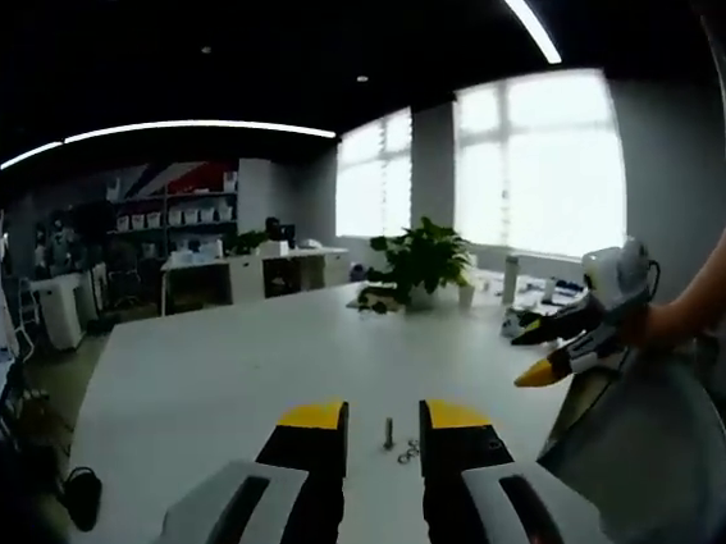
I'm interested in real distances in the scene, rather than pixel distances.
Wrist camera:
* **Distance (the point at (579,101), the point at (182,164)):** 21.1 ft
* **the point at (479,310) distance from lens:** 3.4 ft
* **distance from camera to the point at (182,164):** 14.4 ft
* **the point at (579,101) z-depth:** 4.9 ft
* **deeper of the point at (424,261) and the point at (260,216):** The point at (260,216)
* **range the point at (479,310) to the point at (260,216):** 17.4 ft
